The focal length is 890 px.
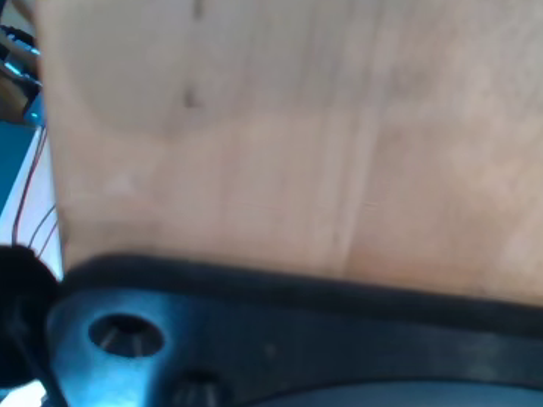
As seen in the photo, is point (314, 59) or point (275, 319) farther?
point (275, 319)

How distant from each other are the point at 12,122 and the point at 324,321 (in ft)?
3.404

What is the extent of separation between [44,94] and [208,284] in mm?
39

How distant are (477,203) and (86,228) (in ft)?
0.185

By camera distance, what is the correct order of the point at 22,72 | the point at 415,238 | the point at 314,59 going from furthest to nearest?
1. the point at 22,72
2. the point at 415,238
3. the point at 314,59

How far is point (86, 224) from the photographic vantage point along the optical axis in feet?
0.432

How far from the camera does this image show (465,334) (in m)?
0.136

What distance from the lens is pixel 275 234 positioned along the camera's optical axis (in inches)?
5.13

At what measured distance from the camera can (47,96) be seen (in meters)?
0.115

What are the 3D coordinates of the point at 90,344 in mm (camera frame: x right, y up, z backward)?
(-29, -22, -143)

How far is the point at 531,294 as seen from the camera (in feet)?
0.446

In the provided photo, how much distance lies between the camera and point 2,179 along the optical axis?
107.7cm

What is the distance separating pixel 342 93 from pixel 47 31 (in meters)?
0.037

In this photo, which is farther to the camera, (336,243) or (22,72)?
(22,72)

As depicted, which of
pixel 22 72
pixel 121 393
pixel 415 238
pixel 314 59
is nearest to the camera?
pixel 314 59

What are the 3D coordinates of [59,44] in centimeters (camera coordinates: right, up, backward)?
(-2.6, 1.9, -10.9)

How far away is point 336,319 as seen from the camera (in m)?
0.136

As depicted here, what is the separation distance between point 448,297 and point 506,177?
0.085 ft

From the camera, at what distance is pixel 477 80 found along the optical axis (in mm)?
108

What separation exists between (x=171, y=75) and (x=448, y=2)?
3.5 cm

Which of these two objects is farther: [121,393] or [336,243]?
[121,393]

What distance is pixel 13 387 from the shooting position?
0.484 feet

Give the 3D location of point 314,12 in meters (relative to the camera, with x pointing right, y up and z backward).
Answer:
(0.005, 0.022, -0.103)
